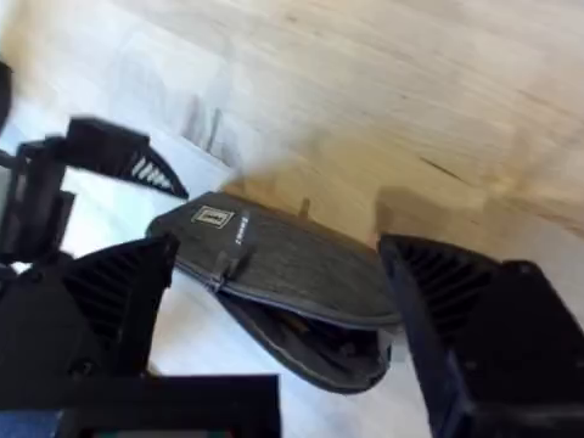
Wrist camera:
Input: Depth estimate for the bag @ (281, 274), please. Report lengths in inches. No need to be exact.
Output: about 13in
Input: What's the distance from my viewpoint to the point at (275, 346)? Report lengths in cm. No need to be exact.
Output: about 32cm
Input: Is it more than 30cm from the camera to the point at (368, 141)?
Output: yes
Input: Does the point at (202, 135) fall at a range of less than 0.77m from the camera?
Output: yes
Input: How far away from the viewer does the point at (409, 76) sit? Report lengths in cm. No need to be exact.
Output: about 33cm
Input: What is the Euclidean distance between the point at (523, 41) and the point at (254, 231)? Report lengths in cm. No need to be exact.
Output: about 23cm
